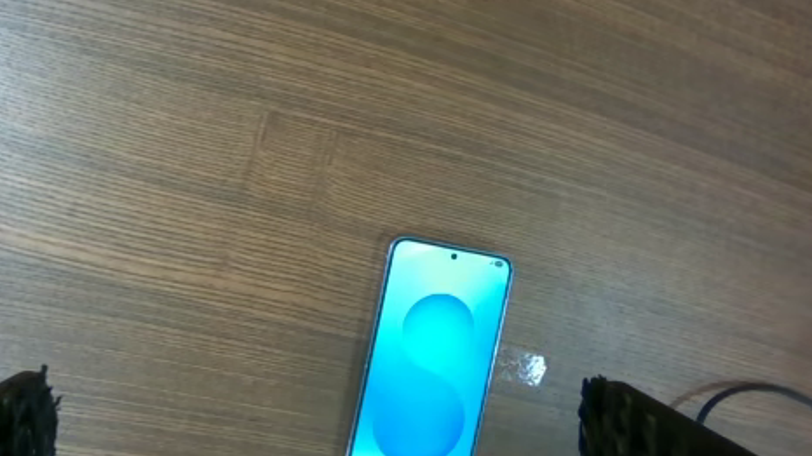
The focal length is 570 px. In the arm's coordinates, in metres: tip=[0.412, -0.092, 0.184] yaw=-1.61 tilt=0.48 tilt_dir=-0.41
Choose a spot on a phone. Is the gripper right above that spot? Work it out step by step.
Phone: pixel (450, 282)
Going straight down, the gripper lands at: (254, 265)
Gap right in the image ≈ 0.103 m
Gap up in the image ≈ -0.009 m
Image right, in the arm's axes = (cos(yaw), sin(yaw)) = (cos(-1.61), sin(-1.61)) = (-0.039, -0.999)
Image up, in the arm's axes = (-sin(yaw), cos(yaw)) = (0.999, -0.039)
Move = gap right × image right + gap up × image up = 0.103 × (-0.039, -0.999) + (-0.009) × (0.999, -0.039) = (-0.013, -0.103) m
Goal = tip + move = (0.412, -0.092) + (-0.013, -0.103) = (0.399, -0.195) m
Length of the move = √((-0.013)² + (-0.103)²) = 0.104 m
Lined up (within 0.02 m)? 0.104 ≥ 0.02, so no
